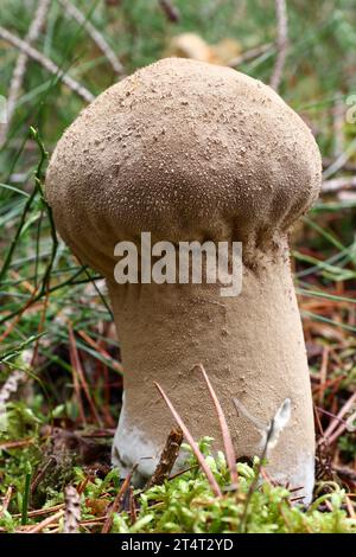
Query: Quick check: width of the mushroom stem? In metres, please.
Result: 0.056
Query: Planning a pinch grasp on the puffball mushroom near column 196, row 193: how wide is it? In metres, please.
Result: 0.057
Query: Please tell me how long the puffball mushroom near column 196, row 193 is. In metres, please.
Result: 0.095
